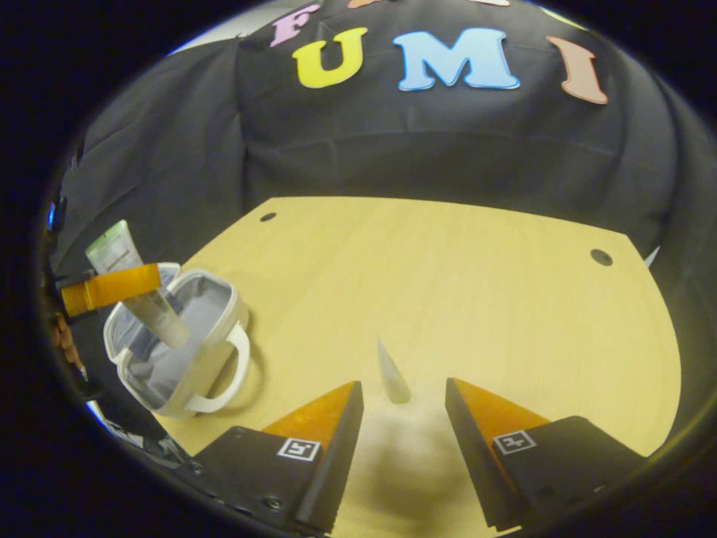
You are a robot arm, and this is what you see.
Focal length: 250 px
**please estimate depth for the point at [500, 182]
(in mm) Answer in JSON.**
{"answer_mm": 553}

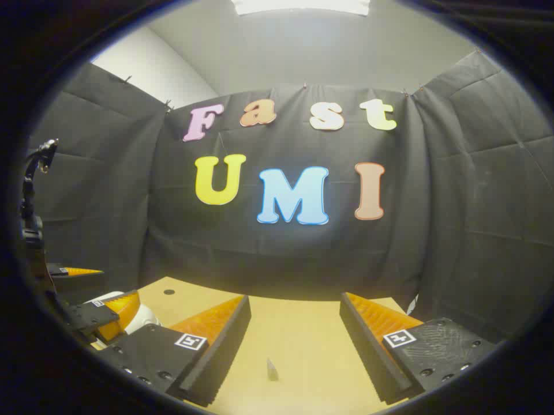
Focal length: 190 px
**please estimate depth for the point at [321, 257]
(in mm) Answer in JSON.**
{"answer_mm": 818}

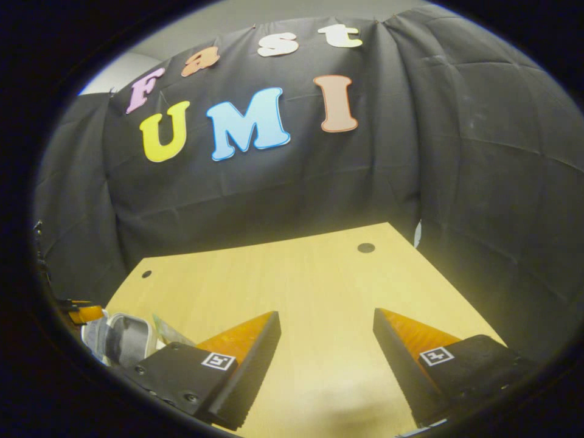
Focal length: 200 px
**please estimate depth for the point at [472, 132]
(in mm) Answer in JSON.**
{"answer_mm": 406}

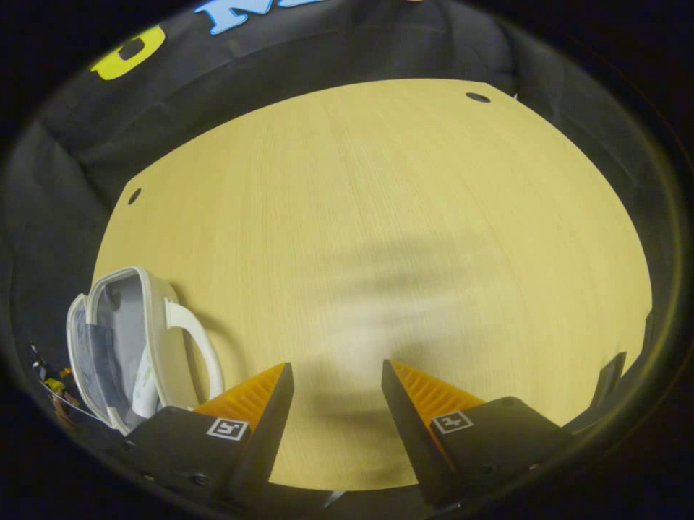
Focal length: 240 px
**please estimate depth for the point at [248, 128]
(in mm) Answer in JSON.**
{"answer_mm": 356}

